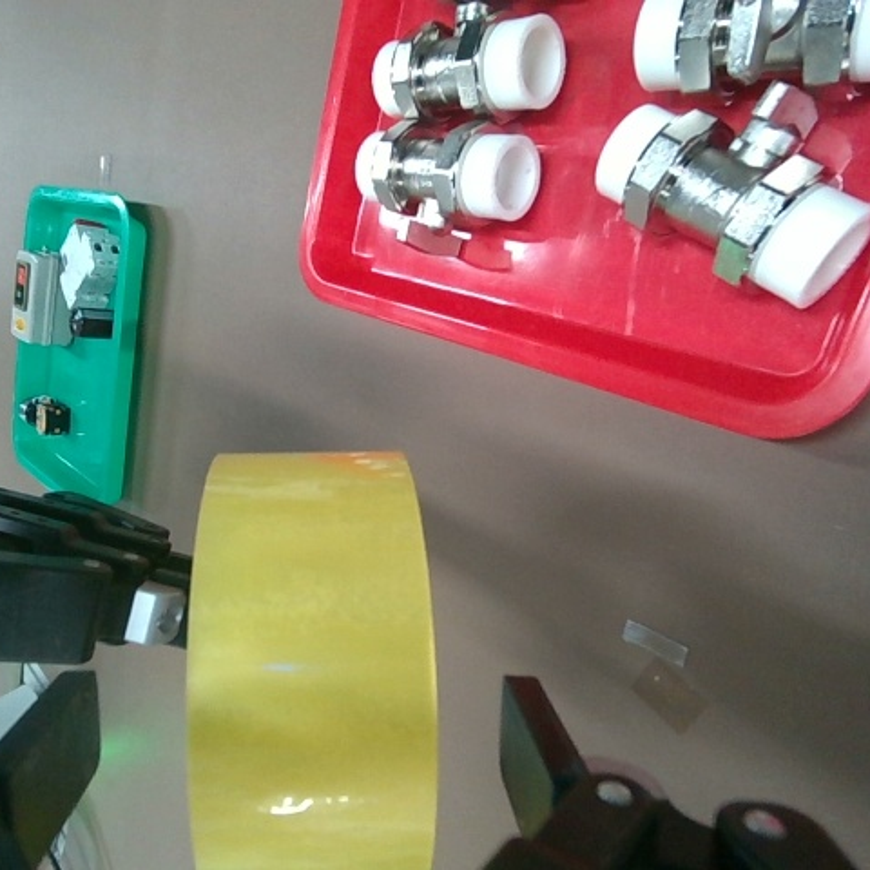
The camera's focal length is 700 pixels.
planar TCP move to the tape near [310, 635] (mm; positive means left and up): (-1, 16)
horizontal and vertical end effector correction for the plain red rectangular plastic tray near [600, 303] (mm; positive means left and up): (-135, 104)
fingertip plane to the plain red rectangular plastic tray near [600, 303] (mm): 195
